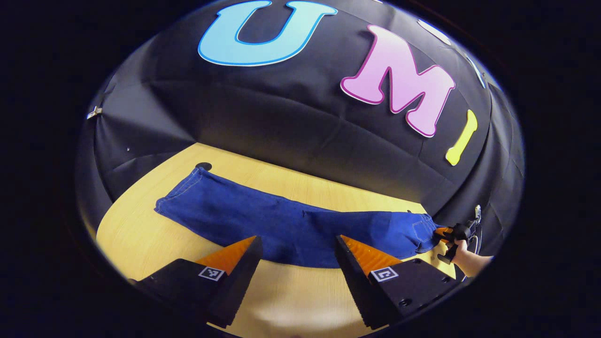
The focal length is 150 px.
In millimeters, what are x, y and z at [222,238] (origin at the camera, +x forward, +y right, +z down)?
(233, -148, 145)

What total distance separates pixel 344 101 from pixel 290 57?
0.575ft

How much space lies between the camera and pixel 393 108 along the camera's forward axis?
30.1 centimetres

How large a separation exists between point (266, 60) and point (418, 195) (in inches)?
31.71

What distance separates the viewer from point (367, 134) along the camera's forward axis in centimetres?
37.0

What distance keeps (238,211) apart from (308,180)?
0.28 meters

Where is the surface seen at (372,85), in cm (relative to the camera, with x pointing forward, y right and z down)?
(26.9, 17.1, -23.0)

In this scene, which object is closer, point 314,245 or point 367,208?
point 314,245

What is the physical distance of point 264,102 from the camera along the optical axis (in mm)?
335

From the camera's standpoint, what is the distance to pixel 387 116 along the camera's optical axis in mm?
323

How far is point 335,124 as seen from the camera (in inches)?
14.34

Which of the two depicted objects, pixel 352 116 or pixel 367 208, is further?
pixel 367 208

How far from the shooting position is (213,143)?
47.3cm

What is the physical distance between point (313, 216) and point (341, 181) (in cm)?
23.5

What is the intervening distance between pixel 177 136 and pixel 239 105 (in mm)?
322

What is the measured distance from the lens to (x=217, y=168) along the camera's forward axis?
1.413ft

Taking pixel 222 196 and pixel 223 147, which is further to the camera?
pixel 223 147

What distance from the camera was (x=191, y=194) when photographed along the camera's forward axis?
29.2 cm

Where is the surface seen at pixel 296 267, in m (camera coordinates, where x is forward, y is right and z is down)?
(0.234, -0.006, 0.209)

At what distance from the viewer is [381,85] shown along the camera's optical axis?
0.27 meters

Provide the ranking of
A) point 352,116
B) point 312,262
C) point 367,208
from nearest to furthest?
1. point 312,262
2. point 352,116
3. point 367,208

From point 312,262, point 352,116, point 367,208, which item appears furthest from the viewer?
point 367,208

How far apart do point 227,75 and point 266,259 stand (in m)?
0.48
